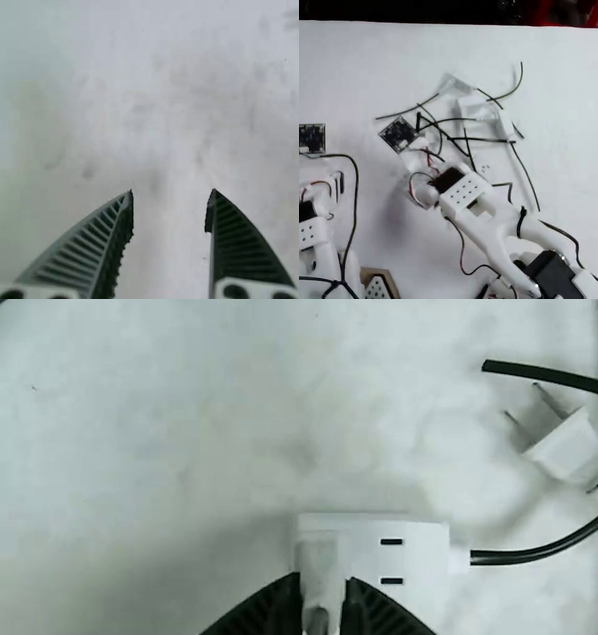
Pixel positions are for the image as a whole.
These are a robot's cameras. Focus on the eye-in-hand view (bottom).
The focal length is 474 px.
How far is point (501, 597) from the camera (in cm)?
16.4
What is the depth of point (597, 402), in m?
0.167
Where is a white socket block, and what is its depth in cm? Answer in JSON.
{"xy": [397, 536], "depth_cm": 15.4}
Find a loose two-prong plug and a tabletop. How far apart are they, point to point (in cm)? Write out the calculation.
Loose two-prong plug: pixel (559, 442), depth ~ 16.0 cm
Tabletop: pixel (137, 426), depth ~ 16.2 cm
Gap across the image ~ 14.2 cm
Depth gap = 16.2 - 16.0 = 0.2 cm
Straight-line distance = sqrt(gap across the image**2 + depth gap**2) = sqrt(14.2**2 + 0.2**2) = 14.2 cm
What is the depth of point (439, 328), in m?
0.167
